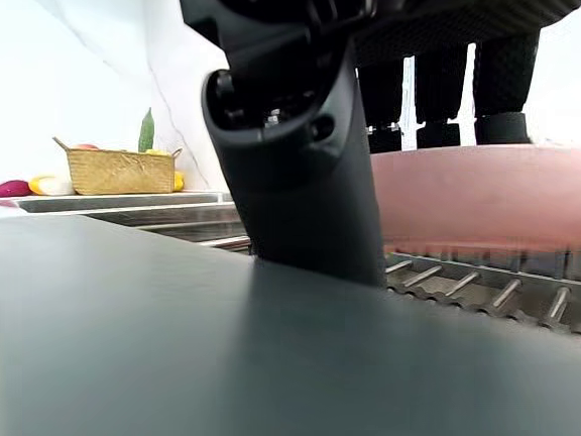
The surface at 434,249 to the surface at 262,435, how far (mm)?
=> 76
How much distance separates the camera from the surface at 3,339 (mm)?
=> 42
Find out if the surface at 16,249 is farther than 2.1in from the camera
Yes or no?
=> Yes.
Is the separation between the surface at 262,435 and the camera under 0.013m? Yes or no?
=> No.
